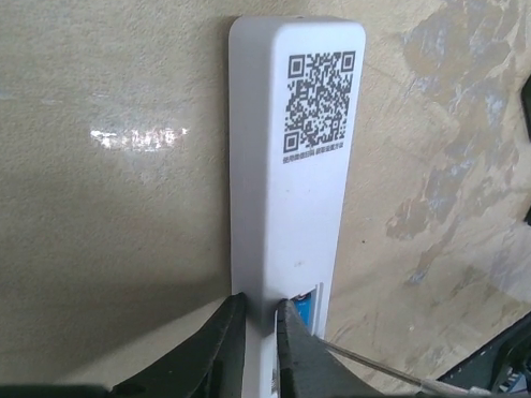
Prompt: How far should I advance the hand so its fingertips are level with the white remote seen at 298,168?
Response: 0.5 in

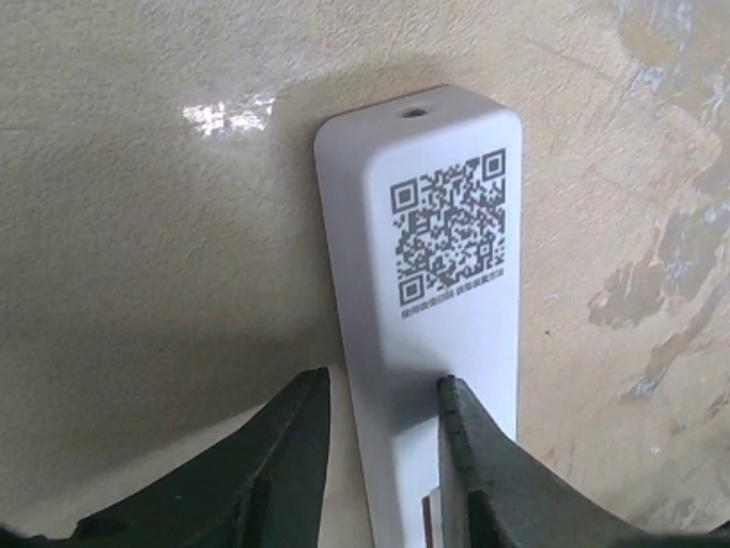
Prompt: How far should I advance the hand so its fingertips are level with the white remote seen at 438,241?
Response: 0.3 in

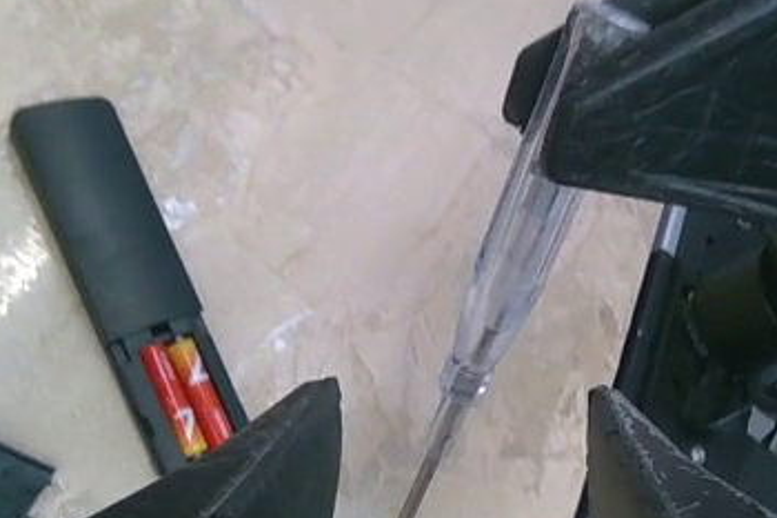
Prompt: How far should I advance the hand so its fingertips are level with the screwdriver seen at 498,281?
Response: 0.4 in

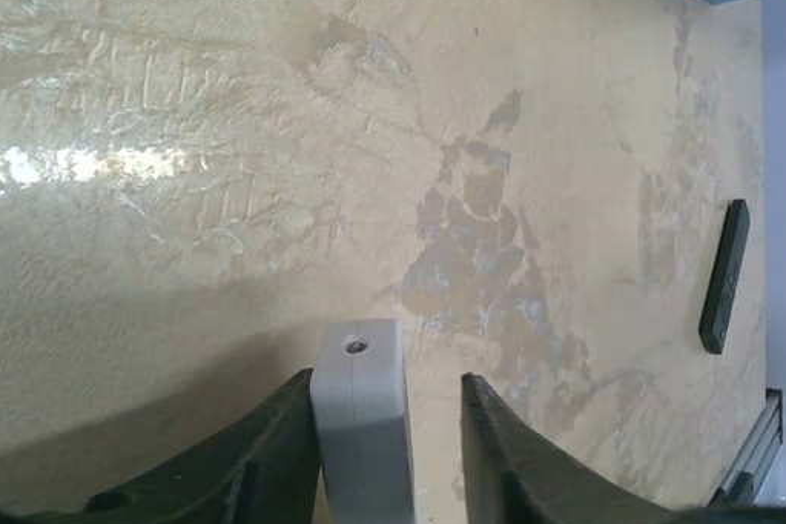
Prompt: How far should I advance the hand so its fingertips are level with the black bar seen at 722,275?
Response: 10.4 in

